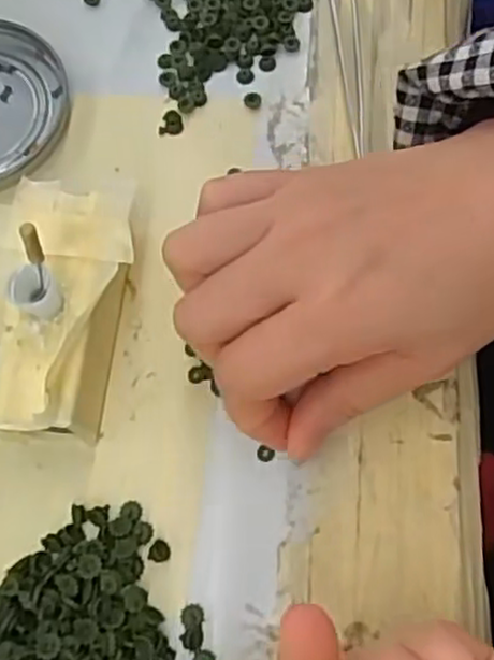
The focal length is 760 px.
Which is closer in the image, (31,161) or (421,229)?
(421,229)

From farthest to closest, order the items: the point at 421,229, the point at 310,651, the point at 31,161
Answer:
the point at 31,161 > the point at 421,229 > the point at 310,651

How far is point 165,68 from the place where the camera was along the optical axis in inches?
12.33

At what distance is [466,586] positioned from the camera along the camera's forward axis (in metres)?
0.25

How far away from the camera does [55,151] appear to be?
0.999ft

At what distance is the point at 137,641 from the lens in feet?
0.81

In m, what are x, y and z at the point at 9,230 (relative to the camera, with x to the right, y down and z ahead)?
(-0.079, -0.034, 0.261)

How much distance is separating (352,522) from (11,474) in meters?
0.12

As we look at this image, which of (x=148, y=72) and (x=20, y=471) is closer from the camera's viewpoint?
(x=20, y=471)

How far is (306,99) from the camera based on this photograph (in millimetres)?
306

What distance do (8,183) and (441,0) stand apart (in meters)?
0.20

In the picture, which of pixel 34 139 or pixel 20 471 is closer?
pixel 20 471

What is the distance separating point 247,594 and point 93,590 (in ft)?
0.16

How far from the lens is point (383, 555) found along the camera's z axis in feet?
0.83

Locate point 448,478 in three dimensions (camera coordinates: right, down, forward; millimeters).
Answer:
(69, 50, 259)

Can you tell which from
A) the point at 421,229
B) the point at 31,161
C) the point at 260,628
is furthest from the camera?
the point at 31,161

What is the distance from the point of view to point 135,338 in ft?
0.93

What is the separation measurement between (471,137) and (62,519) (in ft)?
0.60

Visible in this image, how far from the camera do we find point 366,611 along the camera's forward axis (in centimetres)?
25.0

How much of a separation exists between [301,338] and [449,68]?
0.330ft

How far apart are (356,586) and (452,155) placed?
0.467ft

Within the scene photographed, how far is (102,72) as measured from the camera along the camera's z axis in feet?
1.04

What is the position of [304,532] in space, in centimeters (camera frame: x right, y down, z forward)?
(2.0, 6.6, 25.9)
